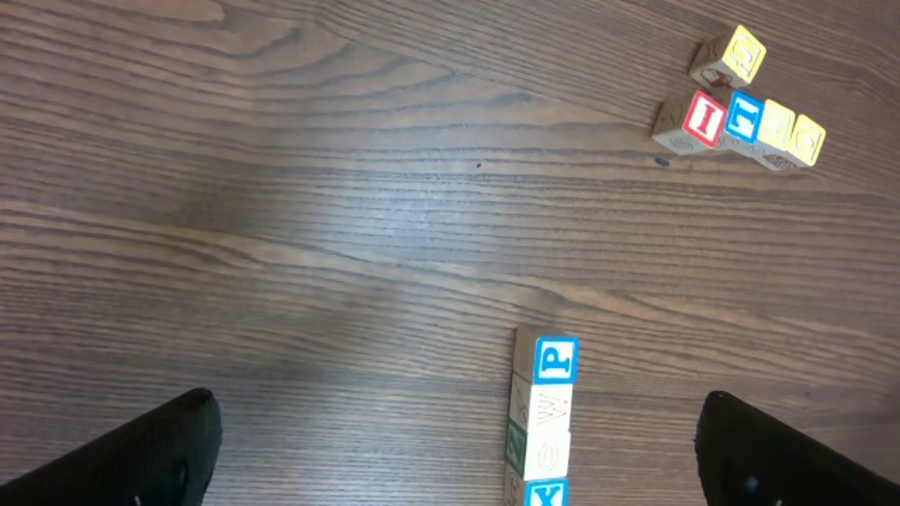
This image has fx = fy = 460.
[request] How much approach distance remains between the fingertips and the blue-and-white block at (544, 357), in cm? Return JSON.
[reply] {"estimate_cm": 15.2}
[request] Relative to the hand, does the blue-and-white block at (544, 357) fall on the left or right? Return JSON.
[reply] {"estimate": "right"}
